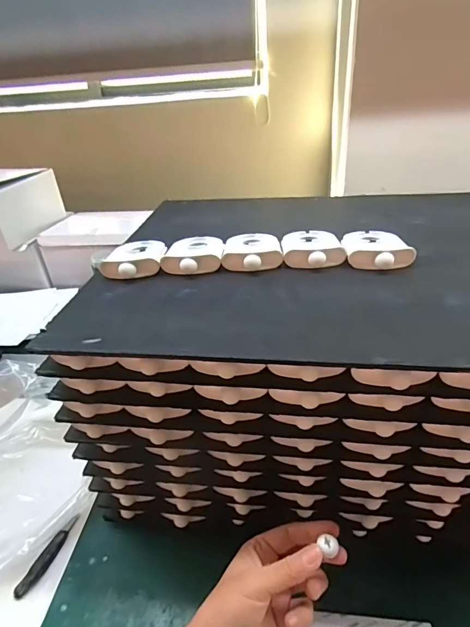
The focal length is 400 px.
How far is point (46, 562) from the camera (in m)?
0.405
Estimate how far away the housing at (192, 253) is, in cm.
41.5
